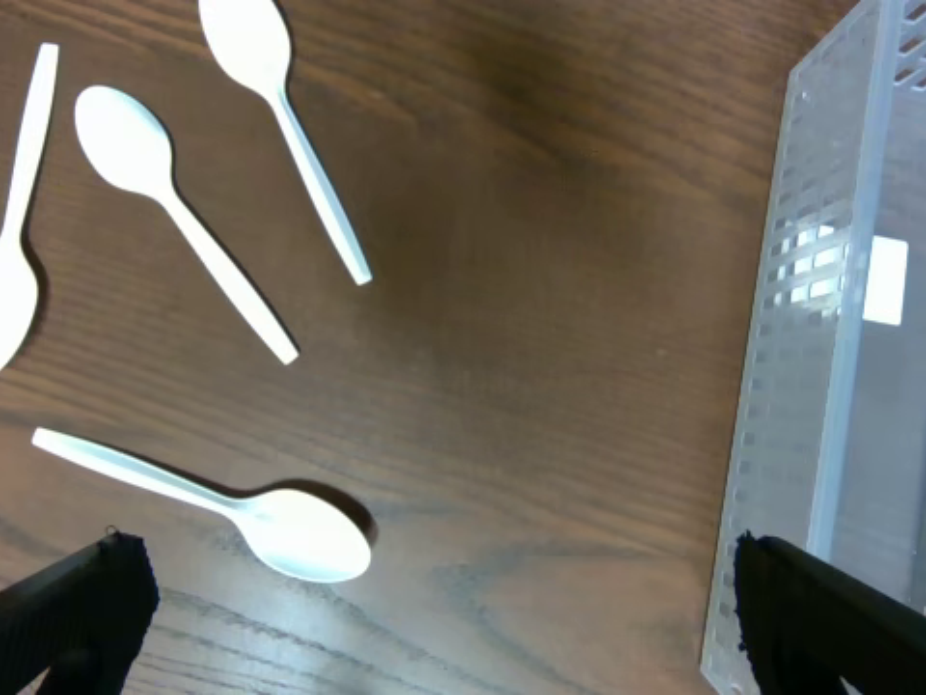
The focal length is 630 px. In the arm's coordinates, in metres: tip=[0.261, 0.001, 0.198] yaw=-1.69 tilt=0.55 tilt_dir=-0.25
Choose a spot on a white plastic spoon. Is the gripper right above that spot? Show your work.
White plastic spoon: pixel (126, 143)
Spot straight below the gripper: (398, 458)
Offset right in the picture ≈ -0.133 m
Offset up in the picture ≈ 0.148 m
Picture right, in the arm's axes = (cos(yaw), sin(yaw)) = (cos(-1.69), sin(-1.69)) = (-0.119, -0.993)
Picture up, in the arm's axes = (-sin(yaw), cos(yaw)) = (0.993, -0.119)
Move = offset right × picture right + offset up × picture up = -0.133 × (-0.119, -0.993) + 0.148 × (0.993, -0.119) = (0.163, 0.114) m
Goal = tip + move = (0.261, 0.001) + (0.163, 0.114) = (0.424, 0.115) m
Length of the move = √(0.163² + 0.114²) = 0.199 m
Lined up (within 0.02 m)? 0.199 ≥ 0.02, so no
